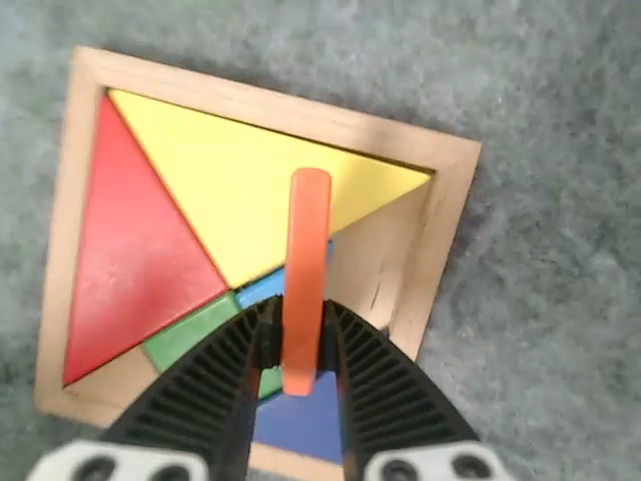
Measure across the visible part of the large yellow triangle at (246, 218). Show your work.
Real size ≈ 5.1 cm
Edge pixels: (229, 286), (270, 131)
Size in the image = √((270 - 229)² + (286 - 131)²) = 160 px
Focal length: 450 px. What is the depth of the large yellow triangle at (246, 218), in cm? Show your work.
Distance from the camera = focal length · real size / size in the image = 450 · 5.1 / 160 = 14.3 cm
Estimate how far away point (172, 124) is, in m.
0.138
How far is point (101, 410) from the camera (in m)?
0.162
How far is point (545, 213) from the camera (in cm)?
14.2
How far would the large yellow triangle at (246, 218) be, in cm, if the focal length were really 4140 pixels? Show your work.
Distance from the camera = focal length · real size / size in the image = 4140 · 5.1 / 160 = 132.0 cm
